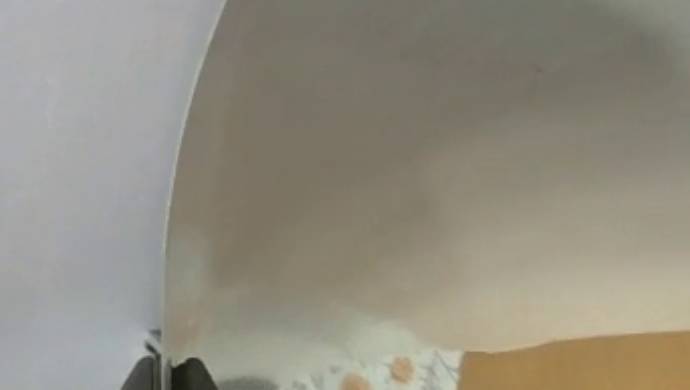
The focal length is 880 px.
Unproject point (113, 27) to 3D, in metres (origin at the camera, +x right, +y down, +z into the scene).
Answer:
(-0.207, -0.150, 0.769)

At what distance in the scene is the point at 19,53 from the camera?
72.4 centimetres

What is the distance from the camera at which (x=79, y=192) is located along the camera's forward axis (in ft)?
2.63

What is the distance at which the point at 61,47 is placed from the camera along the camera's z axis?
745 millimetres

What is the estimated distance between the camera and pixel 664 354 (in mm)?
475

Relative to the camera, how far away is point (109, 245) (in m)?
0.84

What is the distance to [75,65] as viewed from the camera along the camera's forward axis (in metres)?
0.76

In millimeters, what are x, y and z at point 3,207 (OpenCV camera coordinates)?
(-310, 9, 756)

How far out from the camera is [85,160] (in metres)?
0.79

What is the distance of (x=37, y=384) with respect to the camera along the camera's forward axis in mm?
839

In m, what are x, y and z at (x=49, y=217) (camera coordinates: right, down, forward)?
(-0.277, 0.020, 0.788)

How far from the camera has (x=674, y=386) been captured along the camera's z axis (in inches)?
18.52
